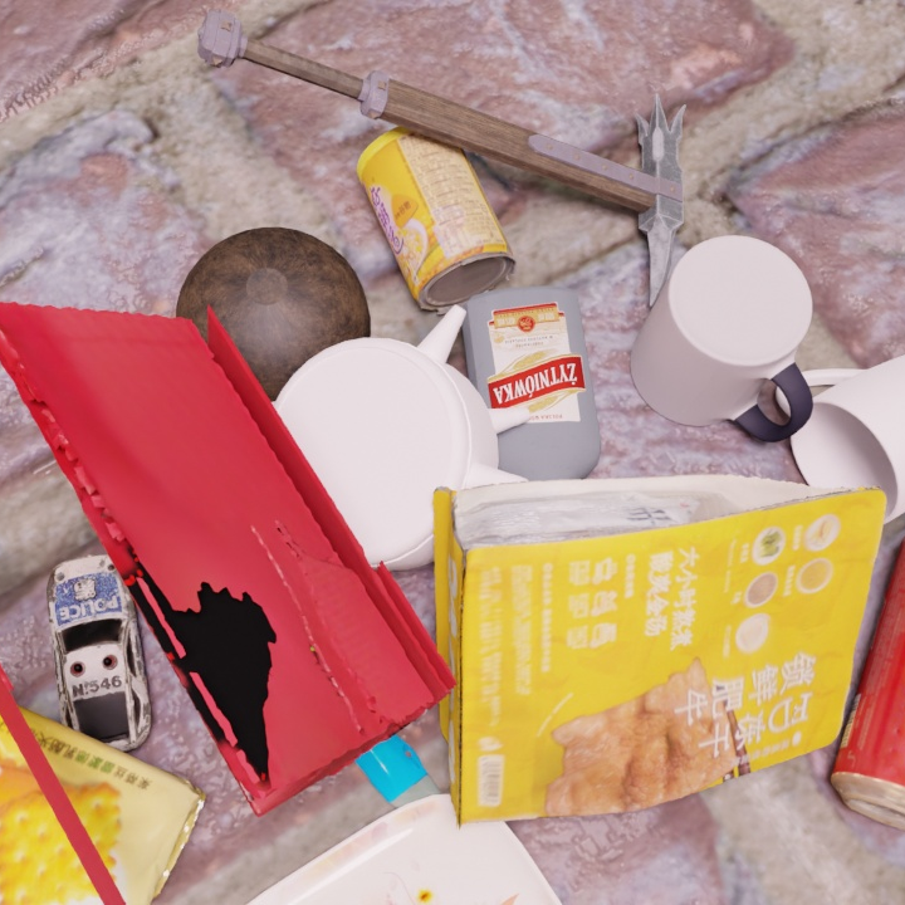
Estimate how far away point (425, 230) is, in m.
0.676
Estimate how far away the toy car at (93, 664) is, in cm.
63.7
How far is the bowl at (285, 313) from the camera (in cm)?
69.4
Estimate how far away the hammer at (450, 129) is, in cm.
67.8
